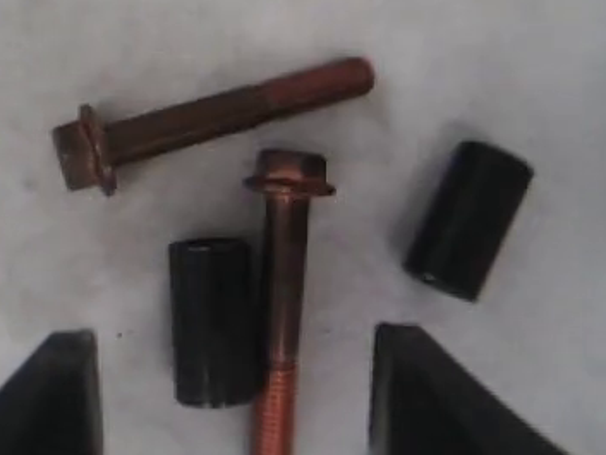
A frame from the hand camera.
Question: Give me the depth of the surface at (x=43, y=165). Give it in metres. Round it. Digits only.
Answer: 0.19

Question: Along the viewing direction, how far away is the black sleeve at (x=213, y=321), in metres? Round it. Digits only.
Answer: 0.19

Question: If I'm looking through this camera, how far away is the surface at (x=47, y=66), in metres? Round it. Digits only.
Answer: 0.19

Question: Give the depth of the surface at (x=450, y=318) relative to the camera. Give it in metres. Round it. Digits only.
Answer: 0.23

